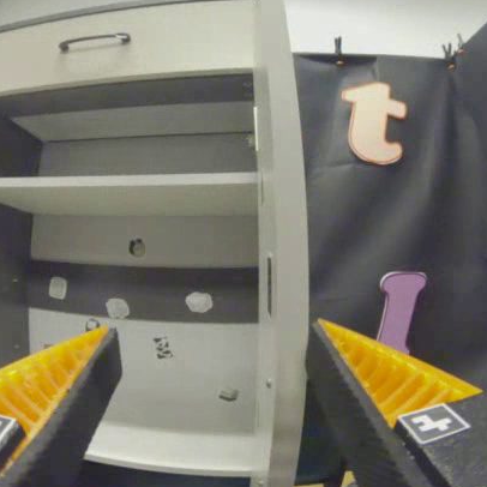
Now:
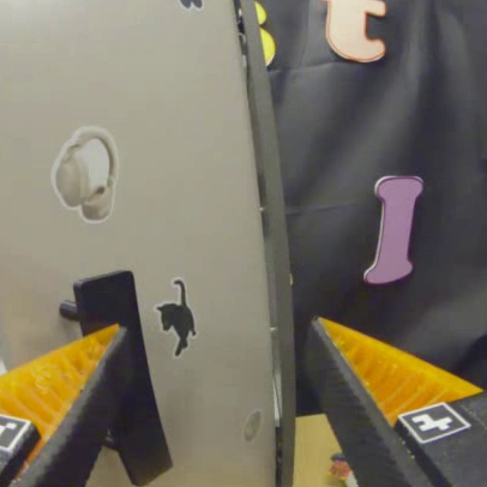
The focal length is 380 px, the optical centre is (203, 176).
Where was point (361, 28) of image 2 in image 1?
[382, 130]
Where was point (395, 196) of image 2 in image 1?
[399, 289]
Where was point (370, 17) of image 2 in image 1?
[390, 119]
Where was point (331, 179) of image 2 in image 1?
[341, 271]
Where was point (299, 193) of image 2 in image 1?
[309, 283]
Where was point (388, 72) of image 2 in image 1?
[403, 174]
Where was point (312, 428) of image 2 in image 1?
out of view
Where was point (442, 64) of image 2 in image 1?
[454, 165]
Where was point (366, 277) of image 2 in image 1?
hidden
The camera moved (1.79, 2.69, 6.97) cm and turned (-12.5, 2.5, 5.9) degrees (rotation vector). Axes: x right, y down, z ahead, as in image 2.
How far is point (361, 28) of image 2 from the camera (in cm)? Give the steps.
Same point in image 1: (382, 130)
Lens distortion: too large to triangulate
Depth by eye ≈ 81.8 cm
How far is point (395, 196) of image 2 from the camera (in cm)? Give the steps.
Same point in image 1: (399, 289)
Lens distortion: too large to triangulate
Depth by eye ≈ 80.5 cm
